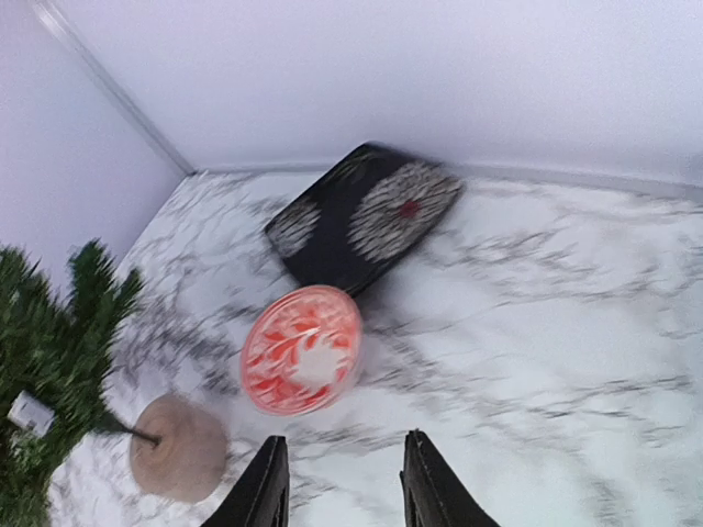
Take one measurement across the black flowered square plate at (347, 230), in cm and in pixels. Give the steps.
True size: about 19.8 cm
Opposite edges: (293, 276), (426, 161)
Size in pixels = sqrt((426 - 293)^2 + (276 - 161)^2) = 176 px
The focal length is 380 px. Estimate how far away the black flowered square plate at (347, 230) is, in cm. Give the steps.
Distance from the camera = focal length * true size / size in pixels = 380 * 19.8 / 176 = 42.8 cm
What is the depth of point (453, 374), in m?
0.282
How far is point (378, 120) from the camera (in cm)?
45.3
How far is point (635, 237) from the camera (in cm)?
26.3
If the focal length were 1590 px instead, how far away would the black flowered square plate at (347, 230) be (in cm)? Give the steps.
Distance from the camera = focal length * true size / size in pixels = 1590 * 19.8 / 176 = 178.9 cm
